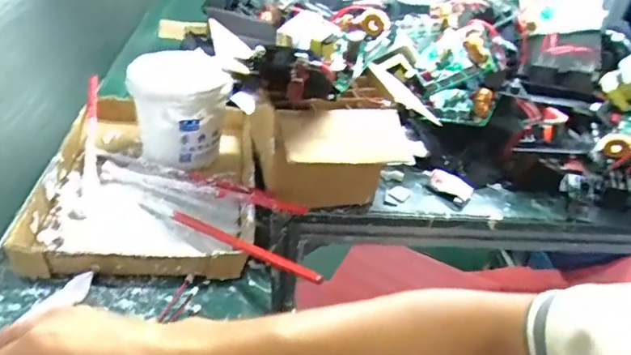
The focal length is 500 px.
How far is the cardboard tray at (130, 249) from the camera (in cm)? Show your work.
Edges: (9, 230), (255, 230)
Real size: about 31.6 cm
Apparent size = 255 - 9 = 246 px
Distance = focal length * real size / apparent size = 500 * 31.6 / 246 = 64.2 cm
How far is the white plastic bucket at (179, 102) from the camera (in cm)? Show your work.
Edges: (182, 49), (182, 169)
Real size: about 15.7 cm
Apparent size = 169 - 49 = 120 px
Distance = focal length * real size / apparent size = 500 * 15.7 / 120 = 65.4 cm
